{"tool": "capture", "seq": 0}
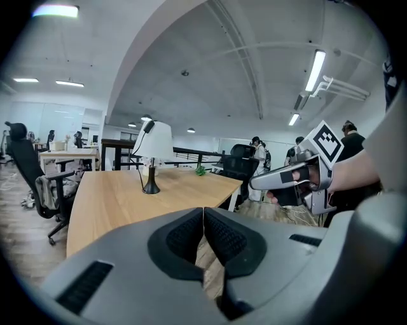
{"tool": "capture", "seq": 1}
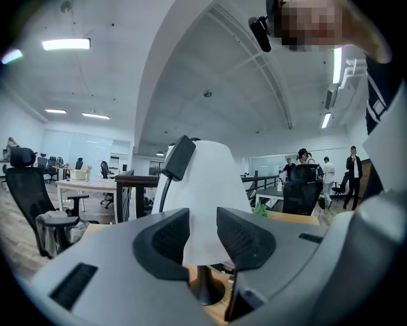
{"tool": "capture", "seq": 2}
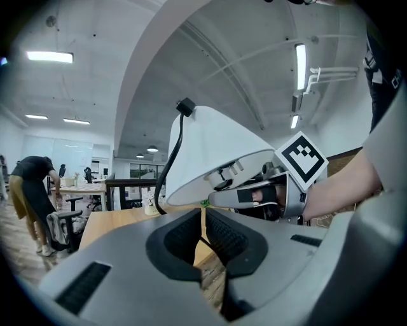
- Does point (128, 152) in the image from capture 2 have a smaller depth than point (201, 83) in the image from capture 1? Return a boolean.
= false
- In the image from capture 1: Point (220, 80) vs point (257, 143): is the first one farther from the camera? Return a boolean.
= false
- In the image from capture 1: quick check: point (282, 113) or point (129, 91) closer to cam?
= point (129, 91)
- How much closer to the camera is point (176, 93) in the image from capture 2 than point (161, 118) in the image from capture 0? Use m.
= 3.58
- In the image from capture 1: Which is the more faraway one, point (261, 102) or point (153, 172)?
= point (153, 172)
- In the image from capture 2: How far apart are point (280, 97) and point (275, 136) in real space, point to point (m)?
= 2.72
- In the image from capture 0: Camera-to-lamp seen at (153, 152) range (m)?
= 0.40
